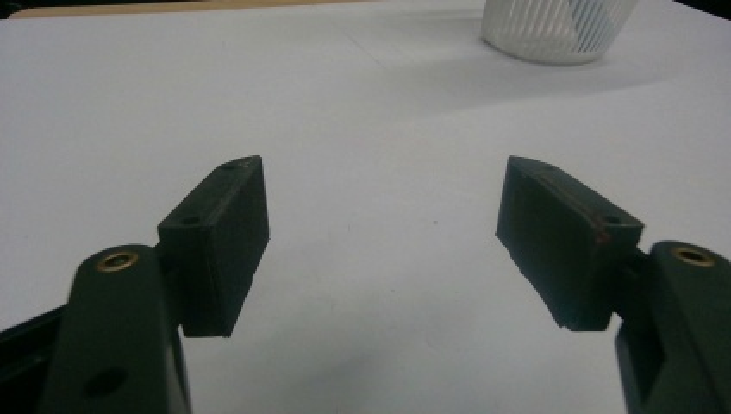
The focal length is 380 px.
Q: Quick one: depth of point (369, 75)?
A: ~0.290 m.
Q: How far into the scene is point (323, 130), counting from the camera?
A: ~0.226 m.
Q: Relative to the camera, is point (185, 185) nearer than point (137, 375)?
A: No.
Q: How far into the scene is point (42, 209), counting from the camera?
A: ~0.158 m.
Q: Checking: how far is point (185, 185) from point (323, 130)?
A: ~0.085 m.
